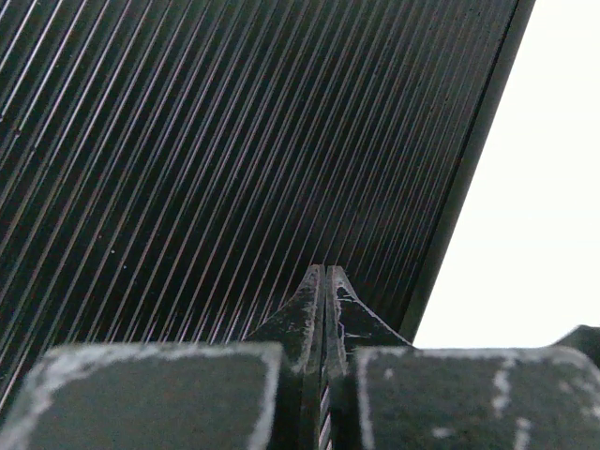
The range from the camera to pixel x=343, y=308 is 10cm.
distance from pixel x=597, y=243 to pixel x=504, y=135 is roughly 13cm
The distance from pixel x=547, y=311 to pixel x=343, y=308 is 26cm.
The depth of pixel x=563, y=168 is 29cm.
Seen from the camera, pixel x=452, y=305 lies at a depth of 26cm.
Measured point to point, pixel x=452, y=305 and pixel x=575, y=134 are 17cm apart.
